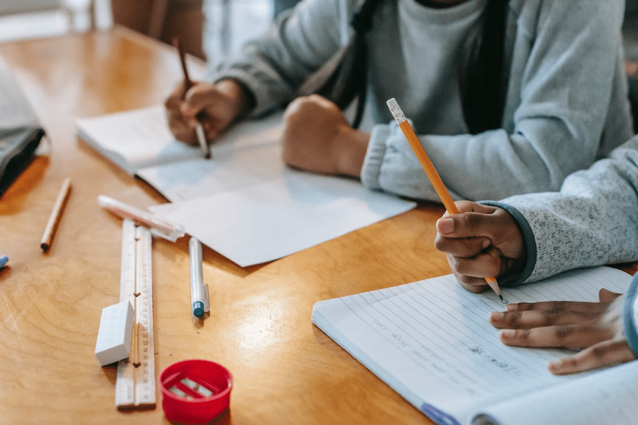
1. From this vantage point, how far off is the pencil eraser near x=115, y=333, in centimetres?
About 68 cm
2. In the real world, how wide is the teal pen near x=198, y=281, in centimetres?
About 1 cm
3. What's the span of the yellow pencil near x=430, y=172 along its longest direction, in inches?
About 7 in
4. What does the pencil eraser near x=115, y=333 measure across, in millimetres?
About 23 mm
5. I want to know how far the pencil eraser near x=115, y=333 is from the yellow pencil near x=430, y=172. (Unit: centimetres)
About 27 cm
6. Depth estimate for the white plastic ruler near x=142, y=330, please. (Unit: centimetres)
About 71 cm
